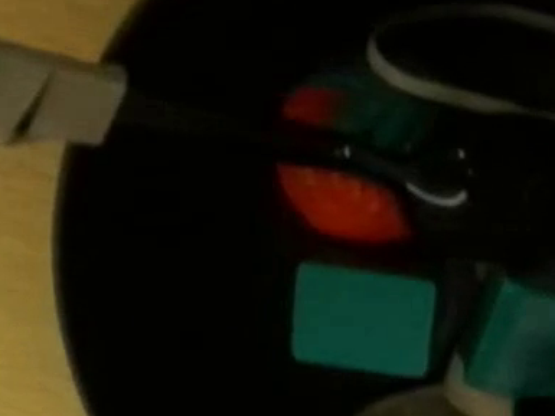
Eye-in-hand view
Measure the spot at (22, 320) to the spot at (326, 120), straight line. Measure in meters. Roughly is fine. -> Roughly 0.12 meters.
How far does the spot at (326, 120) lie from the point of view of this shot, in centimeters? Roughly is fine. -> Roughly 23 centimeters.
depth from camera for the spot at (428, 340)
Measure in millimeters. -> Roughly 237 millimeters.
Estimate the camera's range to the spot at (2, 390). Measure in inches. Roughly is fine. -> Roughly 12 inches.
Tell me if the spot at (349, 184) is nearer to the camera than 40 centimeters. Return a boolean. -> True
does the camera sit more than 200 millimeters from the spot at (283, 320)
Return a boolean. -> True
